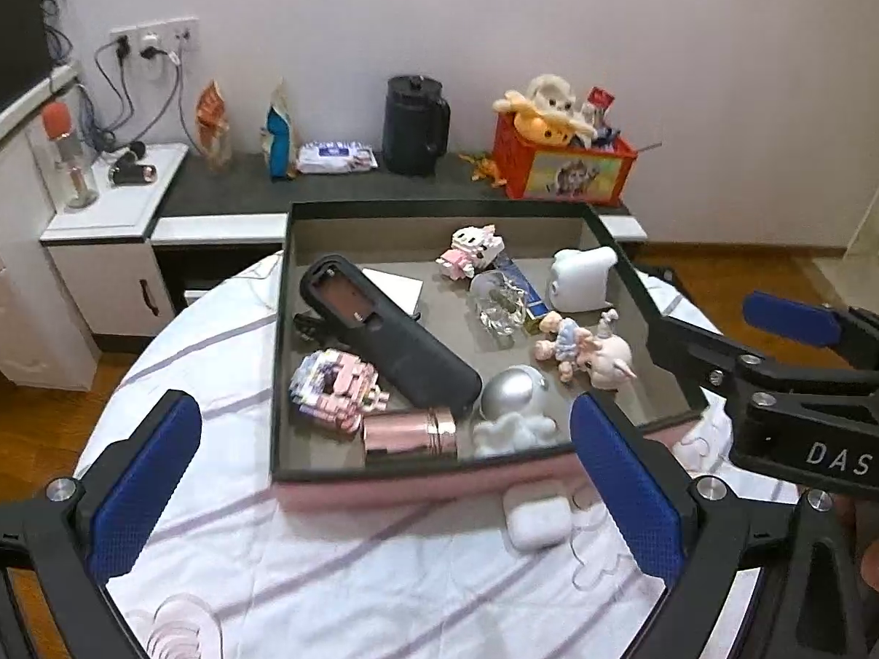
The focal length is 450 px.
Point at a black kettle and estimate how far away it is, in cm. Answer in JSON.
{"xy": [414, 105], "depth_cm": 98.7}
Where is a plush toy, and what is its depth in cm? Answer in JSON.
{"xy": [548, 119], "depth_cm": 90.0}
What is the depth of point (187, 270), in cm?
97.3
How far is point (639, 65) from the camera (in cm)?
106.5
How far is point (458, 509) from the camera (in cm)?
24.7
